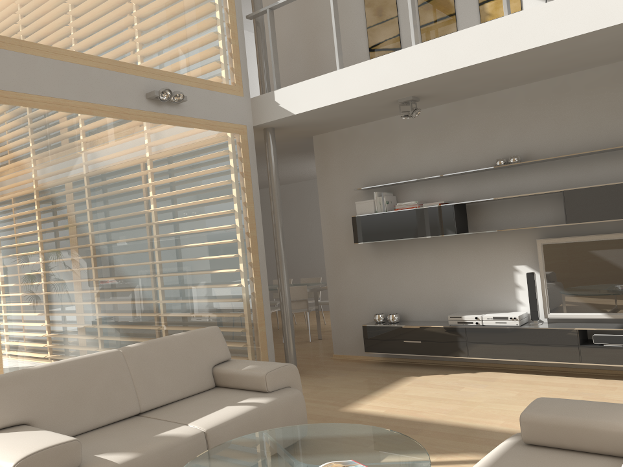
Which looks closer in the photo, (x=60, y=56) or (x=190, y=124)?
(x=60, y=56)

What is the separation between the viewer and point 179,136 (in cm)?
529

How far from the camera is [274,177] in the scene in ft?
20.4

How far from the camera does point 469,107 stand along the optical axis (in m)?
5.76

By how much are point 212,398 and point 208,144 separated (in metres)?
2.62

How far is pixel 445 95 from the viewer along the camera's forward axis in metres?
5.55

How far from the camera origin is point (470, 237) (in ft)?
19.1

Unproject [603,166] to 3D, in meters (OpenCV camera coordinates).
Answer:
(2.56, -0.58, 5.05)

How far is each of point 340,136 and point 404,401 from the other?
10.5ft

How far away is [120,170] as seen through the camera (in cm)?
476

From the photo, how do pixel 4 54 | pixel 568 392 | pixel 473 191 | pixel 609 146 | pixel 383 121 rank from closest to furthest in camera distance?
1. pixel 4 54
2. pixel 568 392
3. pixel 609 146
4. pixel 473 191
5. pixel 383 121

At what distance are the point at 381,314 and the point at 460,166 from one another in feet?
5.93

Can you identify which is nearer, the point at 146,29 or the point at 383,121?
the point at 146,29

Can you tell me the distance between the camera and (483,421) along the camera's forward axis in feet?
13.7

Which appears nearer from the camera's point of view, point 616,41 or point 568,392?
point 616,41

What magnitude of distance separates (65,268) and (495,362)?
4.07m

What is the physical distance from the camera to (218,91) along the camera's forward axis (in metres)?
5.73

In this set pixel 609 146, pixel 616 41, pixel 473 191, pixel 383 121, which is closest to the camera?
pixel 616 41

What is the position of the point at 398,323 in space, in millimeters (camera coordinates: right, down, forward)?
(932, 963, 6161)

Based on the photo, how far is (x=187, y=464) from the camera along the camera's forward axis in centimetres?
285

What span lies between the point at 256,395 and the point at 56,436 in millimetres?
1353

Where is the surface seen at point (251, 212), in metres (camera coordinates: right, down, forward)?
(-0.62, -0.22, 5.96)

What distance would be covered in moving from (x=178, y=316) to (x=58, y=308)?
1.12 m
